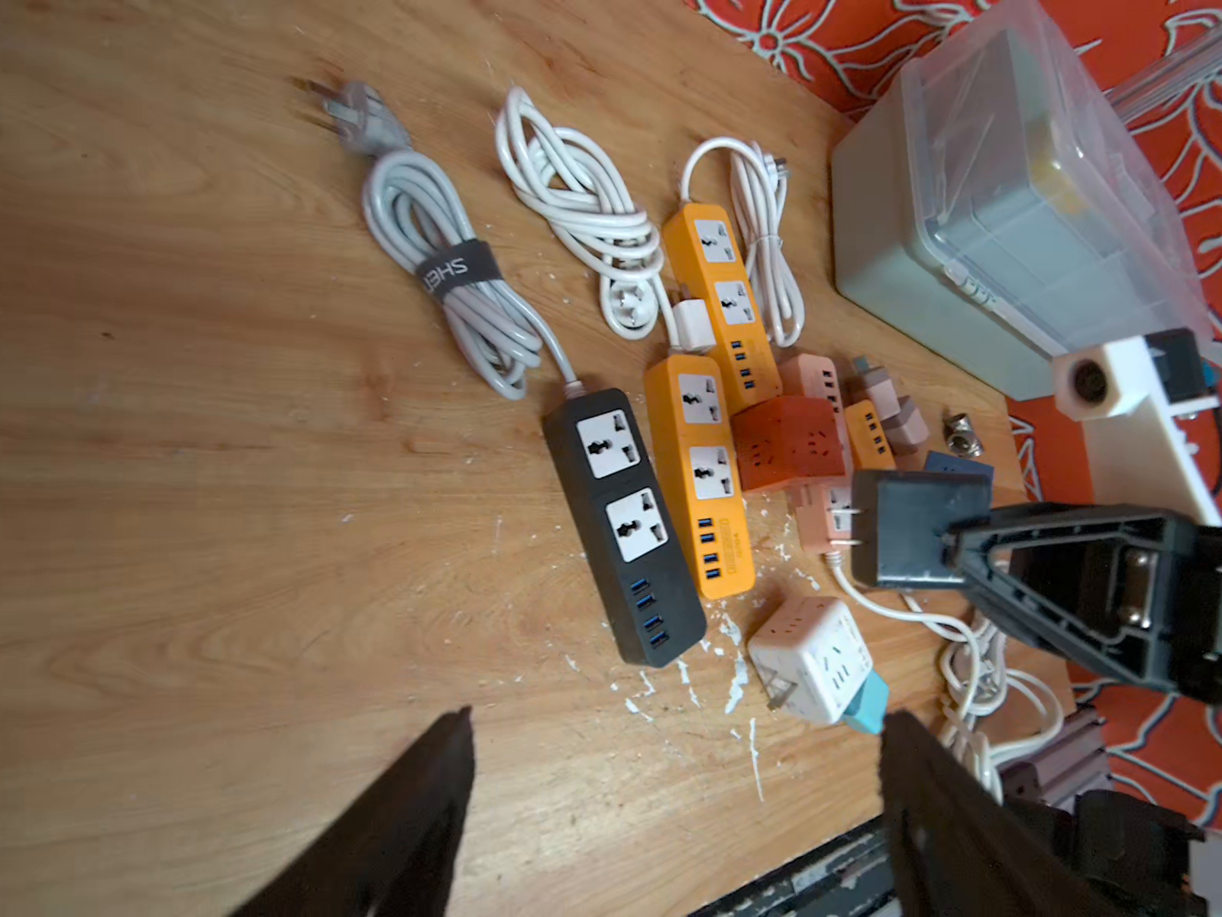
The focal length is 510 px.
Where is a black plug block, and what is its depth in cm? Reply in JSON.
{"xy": [916, 527], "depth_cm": 21.7}
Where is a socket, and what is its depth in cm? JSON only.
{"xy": [624, 525], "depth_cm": 30.5}
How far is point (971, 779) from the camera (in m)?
0.075
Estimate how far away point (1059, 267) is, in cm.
45.6
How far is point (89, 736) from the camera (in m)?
0.193
